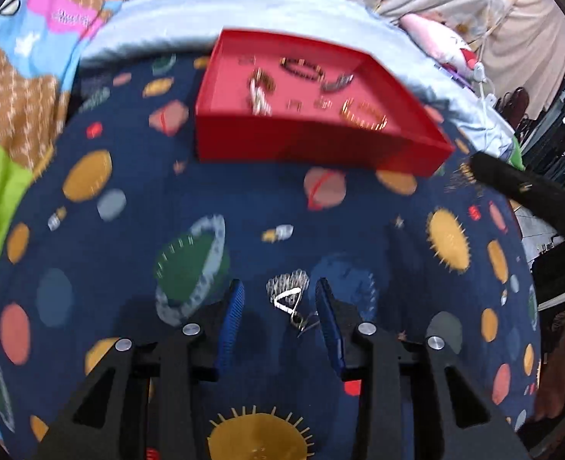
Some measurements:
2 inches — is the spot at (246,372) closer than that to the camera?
no
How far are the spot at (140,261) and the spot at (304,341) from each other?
4.5 inches
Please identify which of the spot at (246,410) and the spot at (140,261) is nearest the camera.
the spot at (246,410)
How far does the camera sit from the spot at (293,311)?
5.4 inches
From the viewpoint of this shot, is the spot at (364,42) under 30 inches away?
yes
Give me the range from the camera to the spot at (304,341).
5.1 inches
